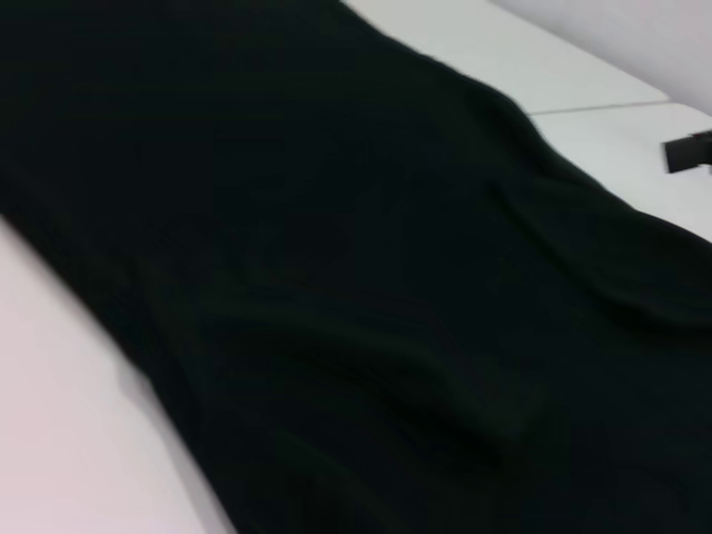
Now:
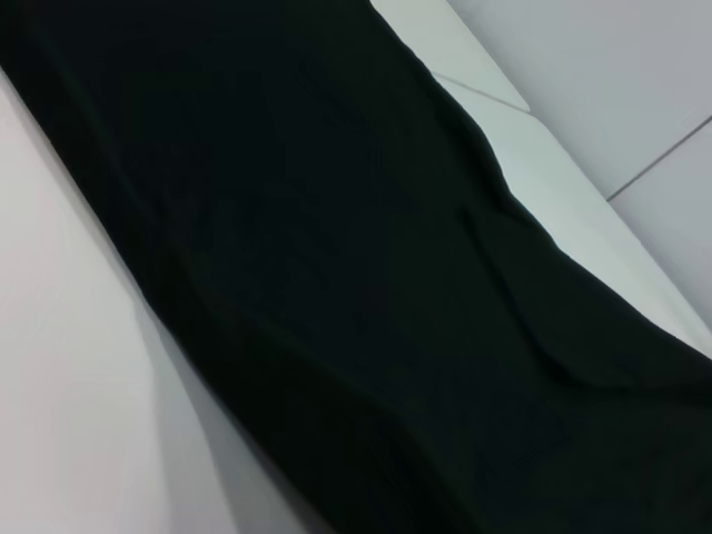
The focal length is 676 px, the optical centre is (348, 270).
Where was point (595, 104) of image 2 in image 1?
out of view
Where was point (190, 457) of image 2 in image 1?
out of view
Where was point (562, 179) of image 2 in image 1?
out of view
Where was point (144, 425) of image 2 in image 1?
out of view
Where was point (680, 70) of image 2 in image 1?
out of view
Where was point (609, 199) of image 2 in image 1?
out of view
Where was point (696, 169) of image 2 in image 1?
out of view
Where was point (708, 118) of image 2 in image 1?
out of view
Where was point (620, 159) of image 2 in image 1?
out of view
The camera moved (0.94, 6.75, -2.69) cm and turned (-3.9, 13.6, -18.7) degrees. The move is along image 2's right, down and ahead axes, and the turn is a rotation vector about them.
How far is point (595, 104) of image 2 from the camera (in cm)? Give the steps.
In image 1: out of view, so can't triangulate
Estimated depth ≈ 98.8 cm
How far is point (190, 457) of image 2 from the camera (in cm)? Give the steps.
In image 1: out of view, so can't triangulate
Estimated depth ≈ 24.8 cm
